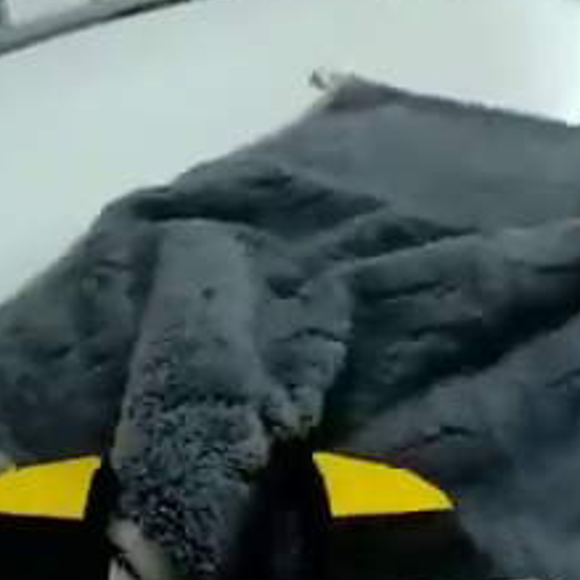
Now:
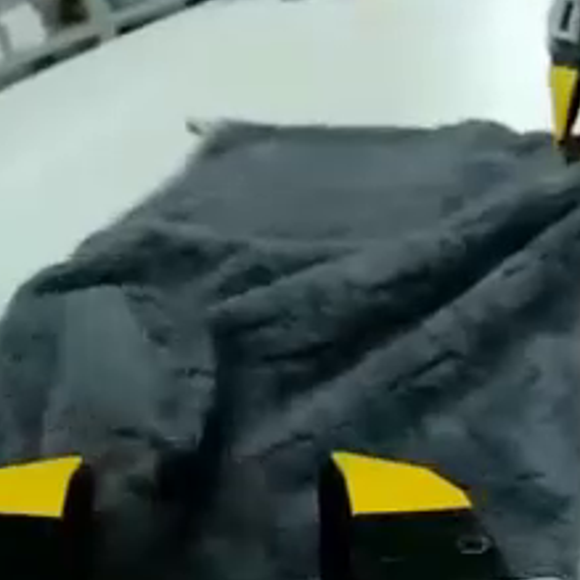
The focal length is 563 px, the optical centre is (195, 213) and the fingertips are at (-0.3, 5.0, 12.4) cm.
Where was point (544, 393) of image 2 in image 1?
out of view
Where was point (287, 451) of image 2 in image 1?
[435, 445]
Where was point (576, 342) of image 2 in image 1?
out of view
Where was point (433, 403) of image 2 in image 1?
out of view
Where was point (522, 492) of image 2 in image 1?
out of view
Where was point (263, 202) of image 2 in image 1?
[392, 166]
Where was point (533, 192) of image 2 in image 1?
out of view
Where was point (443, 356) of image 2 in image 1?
out of view
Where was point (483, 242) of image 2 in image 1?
out of view
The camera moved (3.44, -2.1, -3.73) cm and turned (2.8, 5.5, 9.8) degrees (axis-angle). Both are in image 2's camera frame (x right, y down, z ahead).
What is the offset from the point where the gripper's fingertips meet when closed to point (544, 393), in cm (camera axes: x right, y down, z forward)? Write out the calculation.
Same point in image 1: out of view, so can't triangulate
Depth by eye ≈ 16.9 cm
Right of the camera ≈ 12.8 cm
Down from the camera ≈ 6.6 cm
Offset = (right, down, depth) - fingertips = (12.8, 6.6, 16.9) - (-0.3, 5.0, 12.4) = (13.1, 1.6, 4.5) cm
Would the fingertips close on that exact spot? no
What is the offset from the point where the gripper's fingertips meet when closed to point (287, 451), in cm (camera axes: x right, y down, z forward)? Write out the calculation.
Same point in image 1: (435, 445)
Lens distortion: too large to triangulate
Depth by eye ≈ 18.2 cm
Right of the camera ≈ 3.2 cm
Down from the camera ≈ 8.3 cm
Offset = (right, down, depth) - fingertips = (3.2, 8.3, 18.2) - (-0.3, 5.0, 12.4) = (3.5, 3.3, 5.8) cm
Would the fingertips close on that exact spot? no
